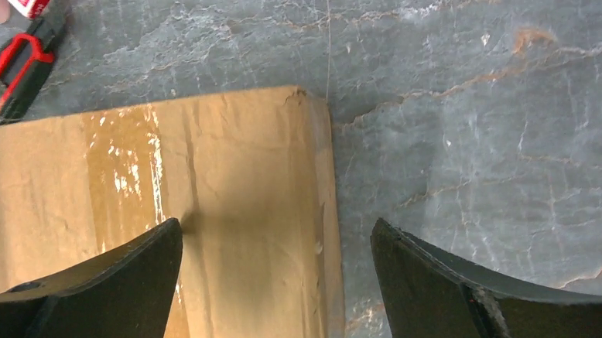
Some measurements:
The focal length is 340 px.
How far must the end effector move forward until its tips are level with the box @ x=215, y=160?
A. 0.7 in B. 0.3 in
A
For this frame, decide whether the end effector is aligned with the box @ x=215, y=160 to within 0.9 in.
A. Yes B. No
B
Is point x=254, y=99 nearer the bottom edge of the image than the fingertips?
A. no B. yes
A
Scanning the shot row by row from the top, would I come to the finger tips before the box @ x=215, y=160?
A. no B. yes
A
